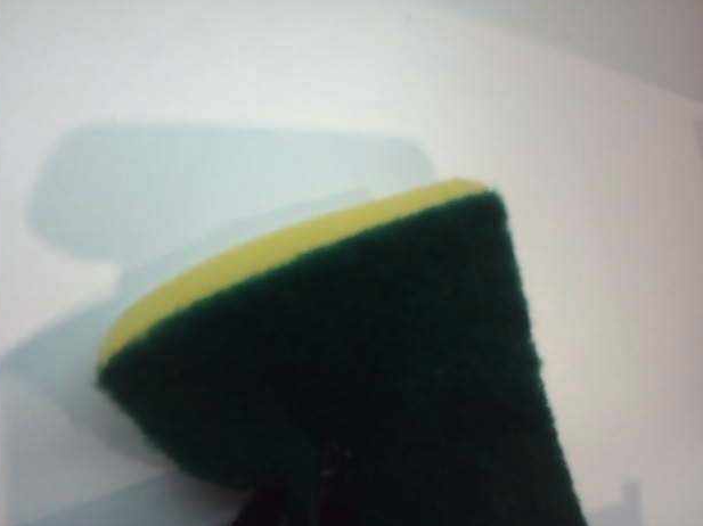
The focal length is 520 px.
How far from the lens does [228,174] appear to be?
0.098m

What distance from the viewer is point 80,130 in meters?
0.091

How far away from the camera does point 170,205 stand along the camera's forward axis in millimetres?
94

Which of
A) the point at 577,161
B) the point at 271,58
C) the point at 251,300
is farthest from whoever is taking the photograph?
the point at 577,161

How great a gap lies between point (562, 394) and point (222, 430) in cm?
7.8

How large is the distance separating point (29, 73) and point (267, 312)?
58 millimetres

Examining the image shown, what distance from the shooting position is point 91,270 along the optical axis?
0.089m

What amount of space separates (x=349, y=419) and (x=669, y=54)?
130 millimetres

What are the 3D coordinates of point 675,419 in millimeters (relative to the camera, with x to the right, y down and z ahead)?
(81, 39, 128)

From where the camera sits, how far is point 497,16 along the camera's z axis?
0.397 ft

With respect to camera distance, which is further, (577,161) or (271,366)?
(577,161)

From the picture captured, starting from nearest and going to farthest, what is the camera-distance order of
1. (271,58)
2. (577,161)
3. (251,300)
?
(251,300) < (271,58) < (577,161)

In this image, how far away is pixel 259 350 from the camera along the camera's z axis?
79mm

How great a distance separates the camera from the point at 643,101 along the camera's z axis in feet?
0.438

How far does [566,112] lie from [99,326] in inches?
4.41

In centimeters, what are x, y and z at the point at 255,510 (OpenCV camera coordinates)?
(-1.5, 3.8, 8.0)

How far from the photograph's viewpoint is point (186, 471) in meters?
0.083

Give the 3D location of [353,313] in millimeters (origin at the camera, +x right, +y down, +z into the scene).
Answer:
(0, 8, 84)

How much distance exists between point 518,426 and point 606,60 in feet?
0.309

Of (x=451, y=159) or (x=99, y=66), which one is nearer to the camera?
(x=99, y=66)

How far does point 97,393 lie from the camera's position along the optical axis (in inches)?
3.45

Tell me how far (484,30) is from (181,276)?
0.288ft

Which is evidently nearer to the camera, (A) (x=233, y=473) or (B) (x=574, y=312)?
(A) (x=233, y=473)
